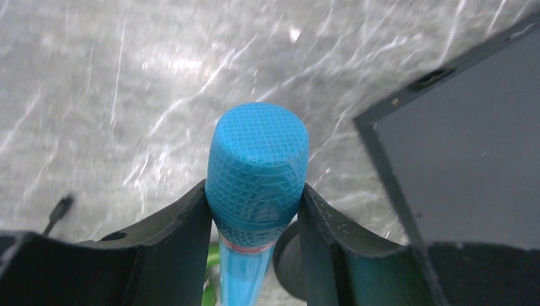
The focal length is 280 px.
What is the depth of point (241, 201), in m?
0.10
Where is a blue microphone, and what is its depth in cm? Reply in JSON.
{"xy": [257, 162], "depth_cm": 9.3}
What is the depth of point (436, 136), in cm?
22.7
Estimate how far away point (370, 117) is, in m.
0.23
